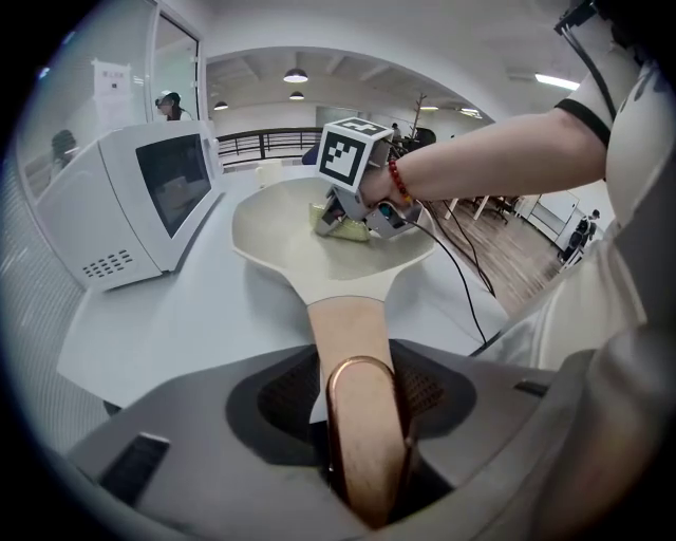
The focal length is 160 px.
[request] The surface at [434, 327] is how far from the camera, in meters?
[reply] I'd estimate 0.196 m.
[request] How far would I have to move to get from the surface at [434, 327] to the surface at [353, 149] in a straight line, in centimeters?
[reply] That's roughly 24.4 cm.
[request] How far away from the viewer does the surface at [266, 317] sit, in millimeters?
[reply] 184 mm or so.
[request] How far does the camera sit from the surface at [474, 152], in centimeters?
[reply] I'd say 12.2 cm.
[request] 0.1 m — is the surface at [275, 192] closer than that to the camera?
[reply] no
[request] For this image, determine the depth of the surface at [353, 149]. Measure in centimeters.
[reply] The surface at [353, 149] sits about 14.9 cm away.
